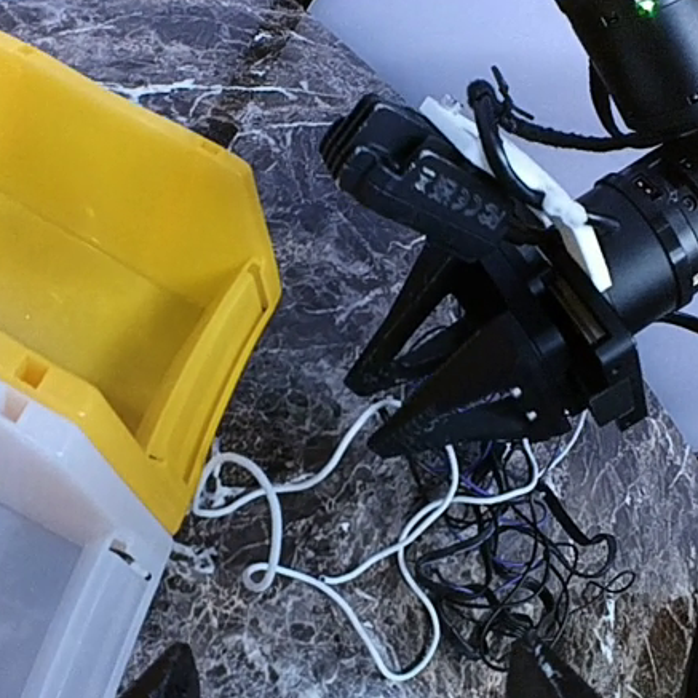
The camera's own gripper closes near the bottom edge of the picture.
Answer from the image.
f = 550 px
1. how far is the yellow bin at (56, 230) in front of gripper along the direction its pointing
16.6 cm.
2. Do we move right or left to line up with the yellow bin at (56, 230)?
Left.
